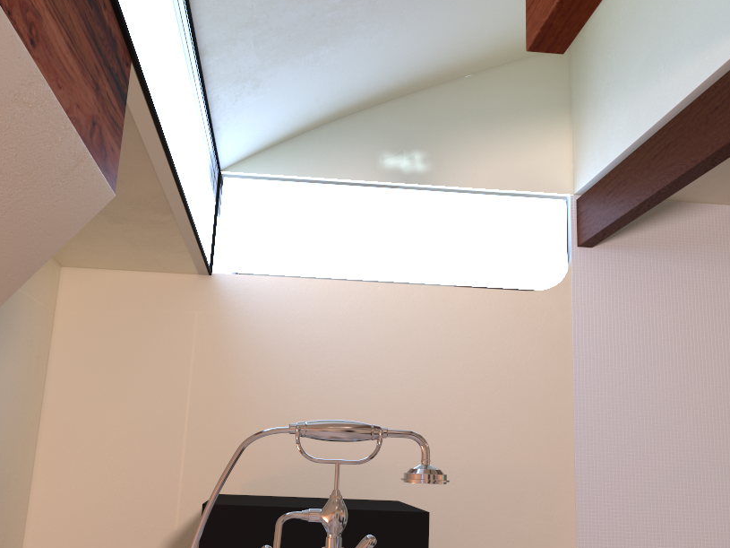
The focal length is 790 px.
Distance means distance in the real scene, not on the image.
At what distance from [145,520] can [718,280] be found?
3.45 meters

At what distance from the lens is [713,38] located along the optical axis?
3287 millimetres

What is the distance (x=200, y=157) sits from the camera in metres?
3.89

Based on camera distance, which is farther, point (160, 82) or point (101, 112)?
point (160, 82)

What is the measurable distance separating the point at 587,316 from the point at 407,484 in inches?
54.7

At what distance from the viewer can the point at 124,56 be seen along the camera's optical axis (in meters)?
1.92

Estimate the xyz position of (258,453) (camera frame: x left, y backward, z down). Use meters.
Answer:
(0.56, -4.12, 0.94)

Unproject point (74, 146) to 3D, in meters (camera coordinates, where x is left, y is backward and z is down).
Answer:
(0.57, -1.56, -0.25)

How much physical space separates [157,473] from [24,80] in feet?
10.2

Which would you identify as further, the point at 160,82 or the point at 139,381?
the point at 139,381

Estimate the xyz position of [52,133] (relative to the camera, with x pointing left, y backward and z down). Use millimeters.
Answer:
(574, -1452, -258)

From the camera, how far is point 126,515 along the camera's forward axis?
398 centimetres

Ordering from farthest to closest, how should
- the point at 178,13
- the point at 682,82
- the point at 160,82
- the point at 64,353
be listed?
the point at 64,353 → the point at 682,82 → the point at 178,13 → the point at 160,82

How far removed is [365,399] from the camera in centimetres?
425

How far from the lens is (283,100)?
160 inches

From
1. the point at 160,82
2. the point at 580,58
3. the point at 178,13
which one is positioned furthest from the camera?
the point at 580,58

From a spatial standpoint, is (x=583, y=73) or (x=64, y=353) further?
(x=583, y=73)

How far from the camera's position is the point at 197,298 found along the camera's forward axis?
169 inches

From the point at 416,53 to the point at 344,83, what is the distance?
0.41 meters

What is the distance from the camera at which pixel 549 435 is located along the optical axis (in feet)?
14.1

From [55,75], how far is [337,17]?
2.34 m

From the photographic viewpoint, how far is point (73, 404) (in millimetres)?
4068

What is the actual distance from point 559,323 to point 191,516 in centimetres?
225
